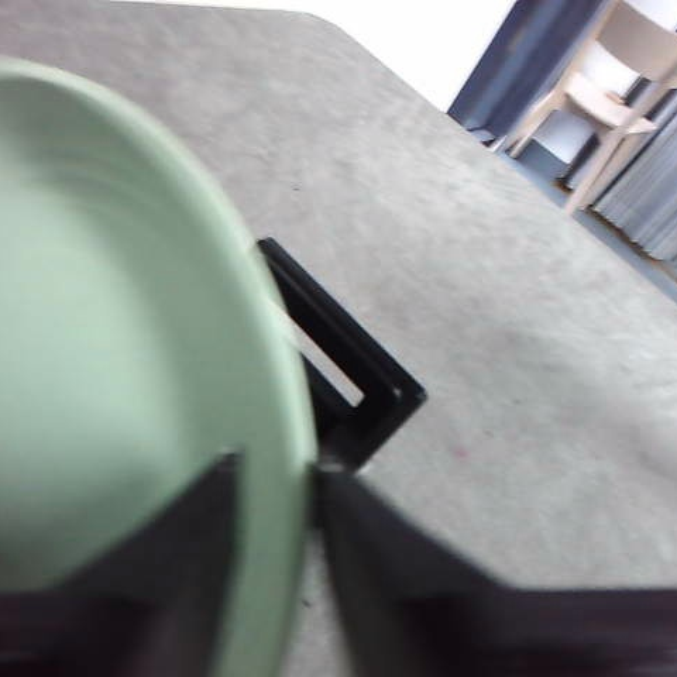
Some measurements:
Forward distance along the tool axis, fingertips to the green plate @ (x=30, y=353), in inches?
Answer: About 1.6 inches.
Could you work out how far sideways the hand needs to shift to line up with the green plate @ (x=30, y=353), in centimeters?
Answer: It comes to 6.4 centimeters to the left.
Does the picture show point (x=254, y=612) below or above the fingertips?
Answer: In the picture, point (x=254, y=612) is below the fingertips.
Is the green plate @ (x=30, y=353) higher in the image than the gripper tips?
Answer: Yes.
